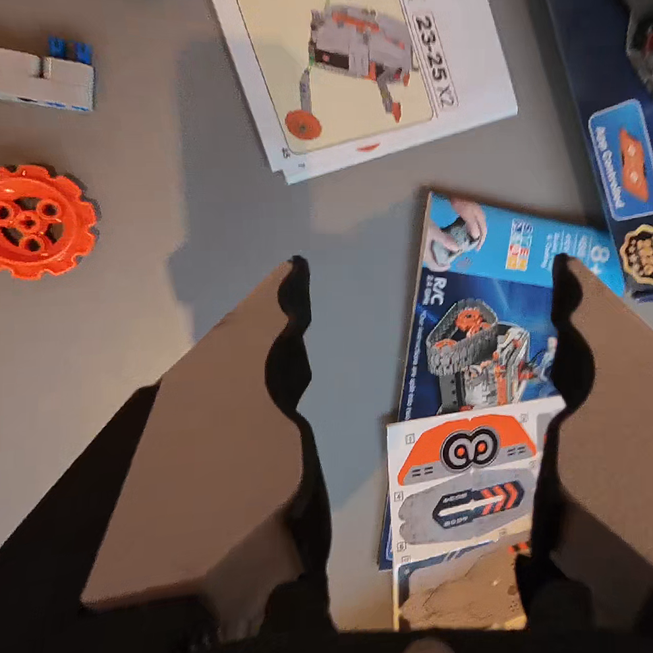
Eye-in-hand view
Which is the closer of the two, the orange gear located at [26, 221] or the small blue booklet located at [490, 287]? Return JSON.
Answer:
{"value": "orange gear"}
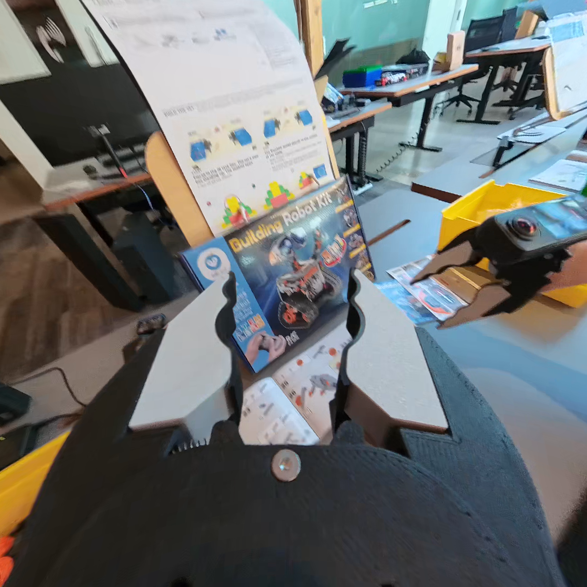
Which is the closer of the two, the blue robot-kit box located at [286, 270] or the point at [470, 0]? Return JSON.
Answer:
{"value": "blue robot-kit box located at [286, 270]"}
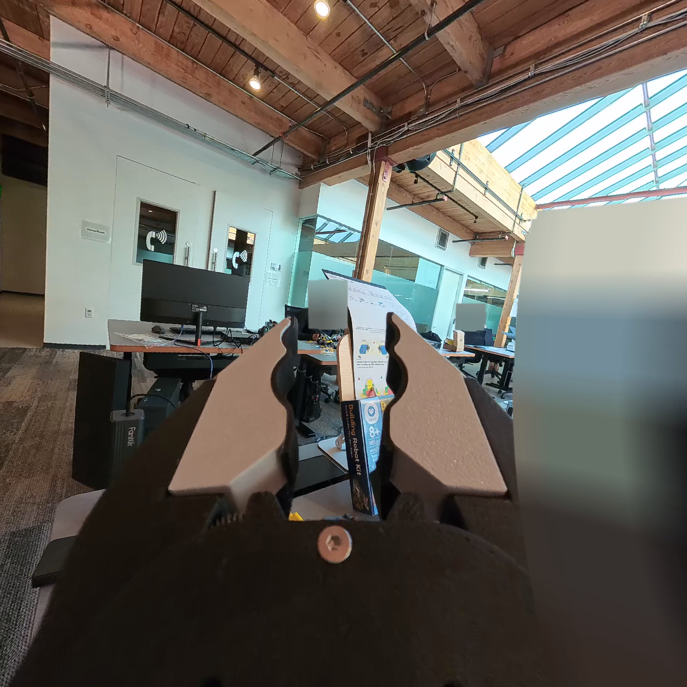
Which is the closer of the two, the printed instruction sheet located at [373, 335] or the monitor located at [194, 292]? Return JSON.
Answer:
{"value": "printed instruction sheet"}
